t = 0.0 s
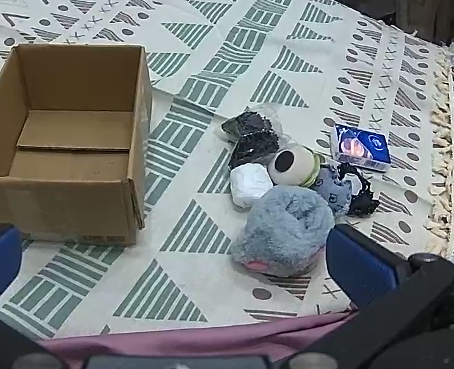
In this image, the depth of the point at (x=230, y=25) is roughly 713mm.
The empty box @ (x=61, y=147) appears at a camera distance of 505mm.
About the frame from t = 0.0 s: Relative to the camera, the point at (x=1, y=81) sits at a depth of 453mm.
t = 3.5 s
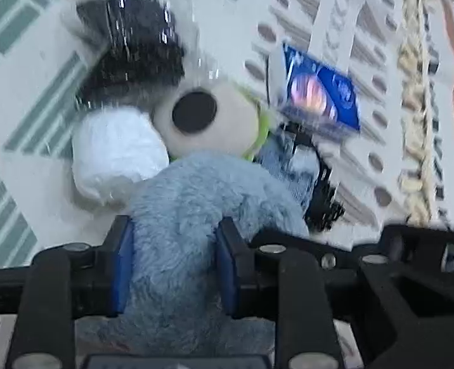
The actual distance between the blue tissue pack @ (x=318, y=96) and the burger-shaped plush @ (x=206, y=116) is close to 109mm.
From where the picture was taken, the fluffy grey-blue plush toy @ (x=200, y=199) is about 151mm away.
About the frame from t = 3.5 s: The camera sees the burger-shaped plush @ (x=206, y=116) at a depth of 234mm.
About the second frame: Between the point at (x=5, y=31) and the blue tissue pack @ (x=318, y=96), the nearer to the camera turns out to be the point at (x=5, y=31).
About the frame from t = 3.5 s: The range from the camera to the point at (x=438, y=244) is 105mm.
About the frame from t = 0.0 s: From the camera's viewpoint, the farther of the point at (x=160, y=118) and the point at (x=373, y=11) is the point at (x=373, y=11).
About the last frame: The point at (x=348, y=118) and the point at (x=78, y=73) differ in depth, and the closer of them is the point at (x=78, y=73).
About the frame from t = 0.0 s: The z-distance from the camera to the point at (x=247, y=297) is 435mm.
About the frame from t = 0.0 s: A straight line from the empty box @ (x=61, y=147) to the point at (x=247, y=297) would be 262mm long.
